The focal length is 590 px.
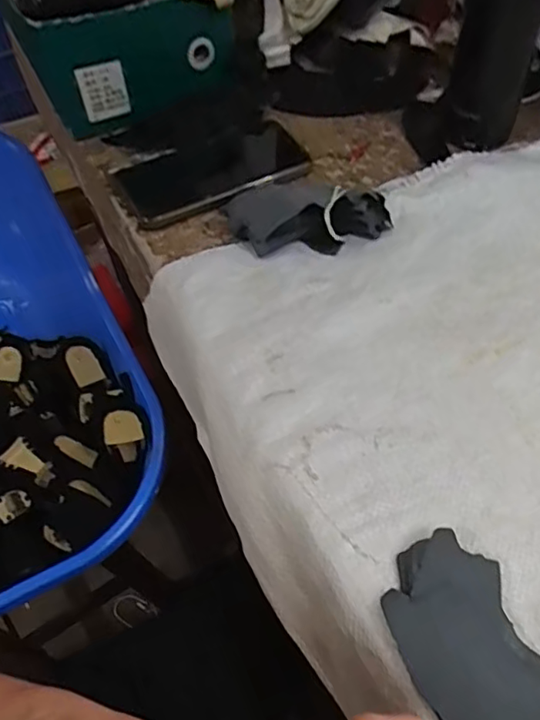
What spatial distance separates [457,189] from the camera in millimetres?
546

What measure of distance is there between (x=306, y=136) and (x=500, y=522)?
1.423 ft

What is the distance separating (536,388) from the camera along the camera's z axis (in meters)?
0.416

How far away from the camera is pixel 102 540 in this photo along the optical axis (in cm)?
45.3

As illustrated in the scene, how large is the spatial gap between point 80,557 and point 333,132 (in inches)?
18.31

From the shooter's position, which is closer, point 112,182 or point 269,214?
point 269,214

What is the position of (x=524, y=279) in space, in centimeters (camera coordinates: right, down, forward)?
(20.3, -5.5, 48.6)

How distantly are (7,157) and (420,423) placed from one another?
628mm

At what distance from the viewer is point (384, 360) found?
0.436m

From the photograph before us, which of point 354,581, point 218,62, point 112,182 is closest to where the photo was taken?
point 354,581

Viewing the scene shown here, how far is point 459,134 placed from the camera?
0.594 metres

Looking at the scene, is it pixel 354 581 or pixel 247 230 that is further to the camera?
pixel 247 230

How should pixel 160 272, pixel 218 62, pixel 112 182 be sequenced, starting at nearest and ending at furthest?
pixel 160 272 < pixel 112 182 < pixel 218 62

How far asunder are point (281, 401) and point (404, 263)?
0.169 meters

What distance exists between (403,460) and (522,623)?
12.4cm

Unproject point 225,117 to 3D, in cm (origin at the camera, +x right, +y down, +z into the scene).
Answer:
(-4.1, -22.3, 64.6)

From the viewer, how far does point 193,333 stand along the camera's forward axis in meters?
0.473

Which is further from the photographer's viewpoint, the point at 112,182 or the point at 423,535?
the point at 112,182

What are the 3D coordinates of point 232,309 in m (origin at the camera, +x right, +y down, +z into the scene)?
(-0.027, -0.031, 0.473)

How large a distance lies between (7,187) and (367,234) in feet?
1.650

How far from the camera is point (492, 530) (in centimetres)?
35.0

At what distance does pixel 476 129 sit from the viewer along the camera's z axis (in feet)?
1.927

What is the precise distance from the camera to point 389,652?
30.6 cm
